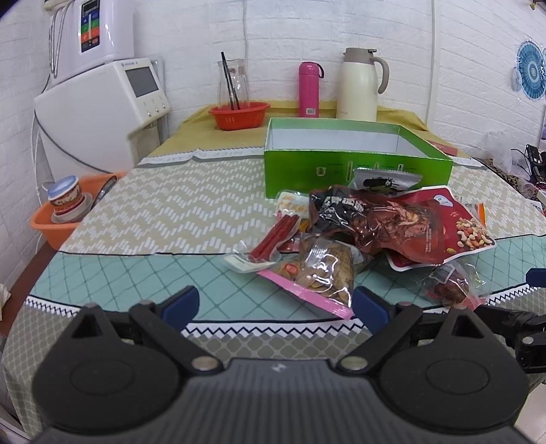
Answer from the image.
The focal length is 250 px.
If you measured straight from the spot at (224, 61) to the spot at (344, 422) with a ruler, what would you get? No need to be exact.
74cm
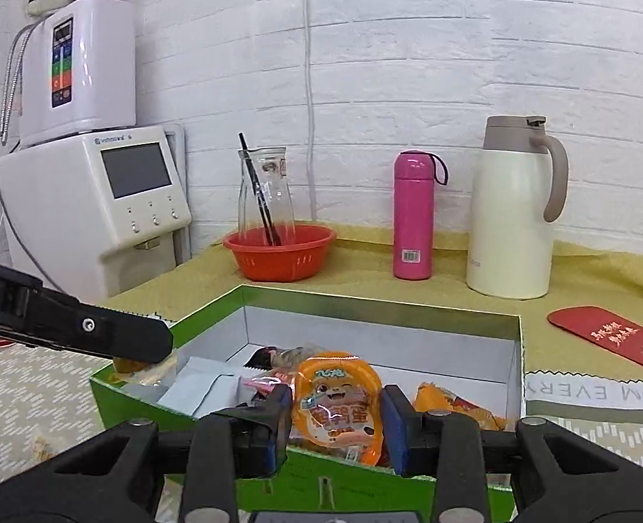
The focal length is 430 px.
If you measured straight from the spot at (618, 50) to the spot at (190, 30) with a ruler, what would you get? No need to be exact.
81cm
